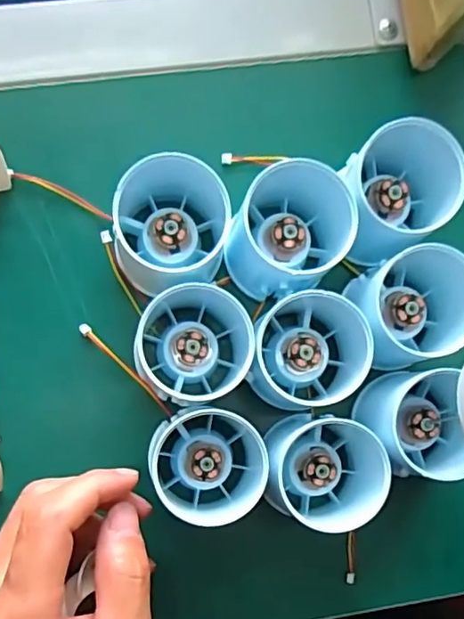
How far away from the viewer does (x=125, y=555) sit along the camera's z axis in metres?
0.22

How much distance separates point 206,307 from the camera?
295 millimetres

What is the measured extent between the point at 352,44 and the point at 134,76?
0.12 meters

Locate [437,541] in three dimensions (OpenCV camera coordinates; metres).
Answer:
(0.113, 0.128, 0.299)

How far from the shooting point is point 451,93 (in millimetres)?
347

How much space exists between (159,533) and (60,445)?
7.1cm

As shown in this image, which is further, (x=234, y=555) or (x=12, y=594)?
(x=234, y=555)

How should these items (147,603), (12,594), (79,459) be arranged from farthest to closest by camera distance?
(79,459) → (147,603) → (12,594)

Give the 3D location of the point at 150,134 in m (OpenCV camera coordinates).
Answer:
(-0.045, -0.090, 0.329)

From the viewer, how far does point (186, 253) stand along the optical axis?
0.29m

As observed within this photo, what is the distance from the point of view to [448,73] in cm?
34.8

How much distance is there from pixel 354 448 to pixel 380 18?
0.752ft

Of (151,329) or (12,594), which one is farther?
(151,329)

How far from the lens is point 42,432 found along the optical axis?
28.9 cm

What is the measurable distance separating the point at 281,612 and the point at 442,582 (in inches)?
3.59

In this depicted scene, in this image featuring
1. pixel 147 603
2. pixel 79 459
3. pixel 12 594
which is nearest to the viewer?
pixel 12 594

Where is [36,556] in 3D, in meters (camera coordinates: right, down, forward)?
(-0.074, 0.092, 0.196)

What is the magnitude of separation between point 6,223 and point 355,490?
225 mm

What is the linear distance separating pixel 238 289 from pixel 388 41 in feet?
0.51

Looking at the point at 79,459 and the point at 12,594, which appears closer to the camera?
the point at 12,594

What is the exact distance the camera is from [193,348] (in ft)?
0.88

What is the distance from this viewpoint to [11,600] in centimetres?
19.1

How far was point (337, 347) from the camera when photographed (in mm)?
304
